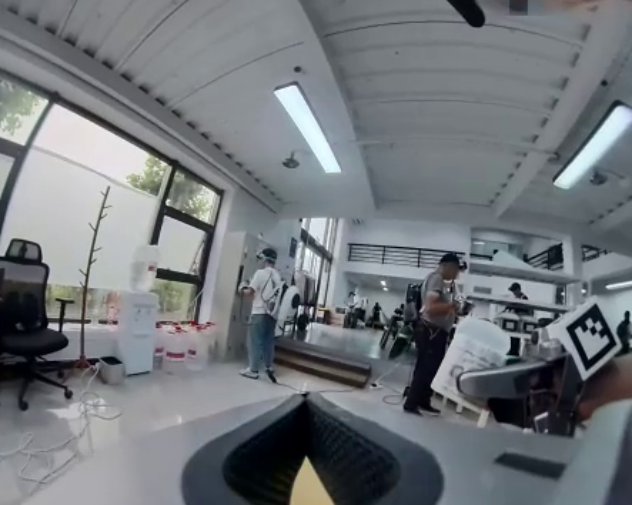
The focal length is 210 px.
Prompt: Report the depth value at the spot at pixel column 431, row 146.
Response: Roughly 2.23 metres.

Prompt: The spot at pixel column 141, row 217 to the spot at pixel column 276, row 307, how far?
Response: 2.02 metres

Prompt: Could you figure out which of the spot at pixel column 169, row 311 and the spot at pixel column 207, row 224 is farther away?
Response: The spot at pixel column 207, row 224, I'd say.

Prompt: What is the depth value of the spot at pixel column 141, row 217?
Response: Around 2.19 metres.

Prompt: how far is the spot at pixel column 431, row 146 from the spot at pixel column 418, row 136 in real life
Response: That's roughly 0.23 metres.

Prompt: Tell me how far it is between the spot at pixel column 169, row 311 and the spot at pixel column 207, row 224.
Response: roughly 1.44 metres

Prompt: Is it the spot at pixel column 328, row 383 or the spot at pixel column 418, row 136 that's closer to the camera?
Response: The spot at pixel column 418, row 136 is nearer.

